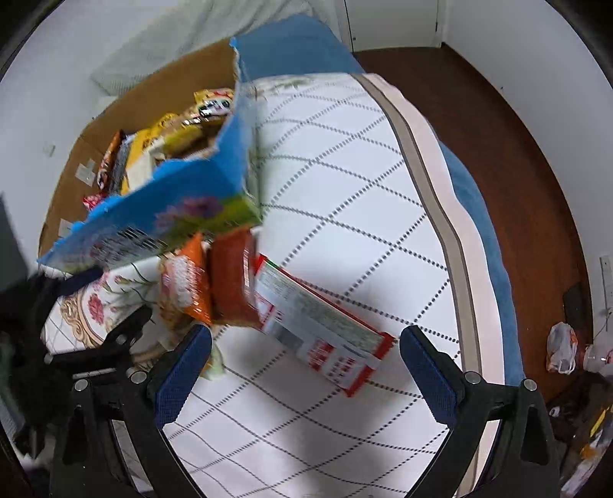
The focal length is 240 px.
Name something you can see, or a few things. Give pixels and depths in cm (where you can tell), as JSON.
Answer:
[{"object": "cardboard box", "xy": [76, 153]}, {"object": "blue cushion", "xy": [485, 236], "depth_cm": 20.4}, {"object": "checked tablecloth", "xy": [345, 184], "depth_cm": 22.4}, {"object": "torn-open blue box", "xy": [184, 199], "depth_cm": 16.1}, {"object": "red-and-white carton", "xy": [325, 325], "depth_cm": 19.4}, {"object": "dark red packet", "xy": [231, 283], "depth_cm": 20.2}]

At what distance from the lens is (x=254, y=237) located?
23.0 cm

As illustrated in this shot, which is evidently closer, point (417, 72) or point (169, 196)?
point (169, 196)

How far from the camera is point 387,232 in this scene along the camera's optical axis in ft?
0.664

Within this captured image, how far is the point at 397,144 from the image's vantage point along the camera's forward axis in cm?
23.3

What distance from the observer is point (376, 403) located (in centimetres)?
17.3

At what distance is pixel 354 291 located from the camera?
0.645ft

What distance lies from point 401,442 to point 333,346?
0.410 feet

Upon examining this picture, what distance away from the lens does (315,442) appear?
6.83 inches

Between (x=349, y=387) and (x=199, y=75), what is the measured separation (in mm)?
455

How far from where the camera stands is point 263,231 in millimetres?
232

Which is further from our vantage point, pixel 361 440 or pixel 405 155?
pixel 405 155

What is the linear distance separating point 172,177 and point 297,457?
27.6 cm

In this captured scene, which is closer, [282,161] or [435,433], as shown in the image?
[435,433]

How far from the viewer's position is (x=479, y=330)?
0.538ft

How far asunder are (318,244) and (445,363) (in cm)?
15.8

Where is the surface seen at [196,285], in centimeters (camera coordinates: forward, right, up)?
(19.7, -10.0, -2.6)

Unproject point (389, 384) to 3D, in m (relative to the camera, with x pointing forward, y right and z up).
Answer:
(0.173, 0.074, -0.112)
